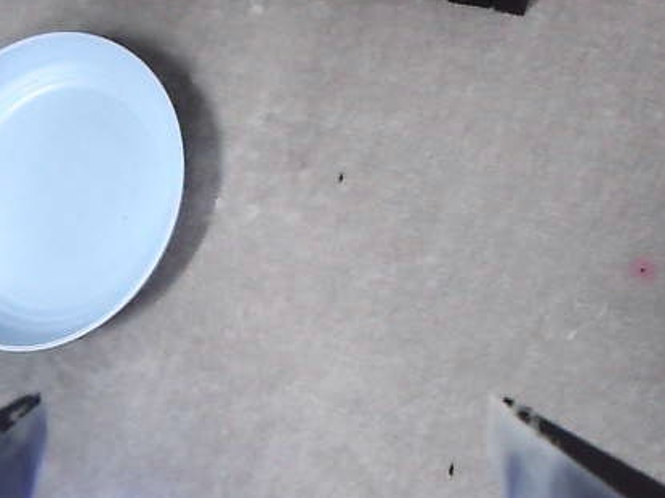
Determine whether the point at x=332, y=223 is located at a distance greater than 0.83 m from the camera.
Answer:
No.
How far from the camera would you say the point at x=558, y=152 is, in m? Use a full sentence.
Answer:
Measured from the camera, the point at x=558, y=152 is 0.381 m away.
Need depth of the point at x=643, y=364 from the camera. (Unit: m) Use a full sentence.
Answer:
From the viewpoint of this photo, the point at x=643, y=364 is 0.351 m away.
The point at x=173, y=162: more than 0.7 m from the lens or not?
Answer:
No.
